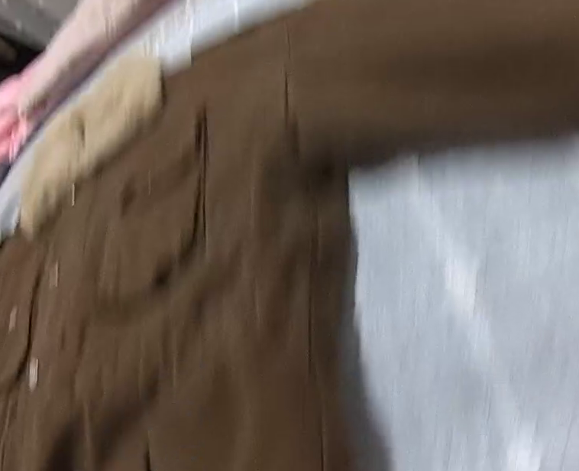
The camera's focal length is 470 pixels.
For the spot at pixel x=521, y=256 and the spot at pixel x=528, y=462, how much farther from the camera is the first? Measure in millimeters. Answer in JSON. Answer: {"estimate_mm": 36}
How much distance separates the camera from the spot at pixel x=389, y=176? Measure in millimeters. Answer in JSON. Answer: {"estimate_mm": 215}
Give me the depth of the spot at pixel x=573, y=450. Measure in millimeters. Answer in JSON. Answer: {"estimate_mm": 114}
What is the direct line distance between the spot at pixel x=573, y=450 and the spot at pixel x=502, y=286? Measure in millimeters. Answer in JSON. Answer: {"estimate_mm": 63}
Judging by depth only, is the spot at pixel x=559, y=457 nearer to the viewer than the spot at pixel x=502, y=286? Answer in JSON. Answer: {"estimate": true}
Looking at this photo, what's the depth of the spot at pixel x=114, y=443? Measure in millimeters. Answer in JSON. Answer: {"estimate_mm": 231}
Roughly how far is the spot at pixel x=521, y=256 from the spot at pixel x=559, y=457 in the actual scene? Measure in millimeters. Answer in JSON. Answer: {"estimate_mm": 72}
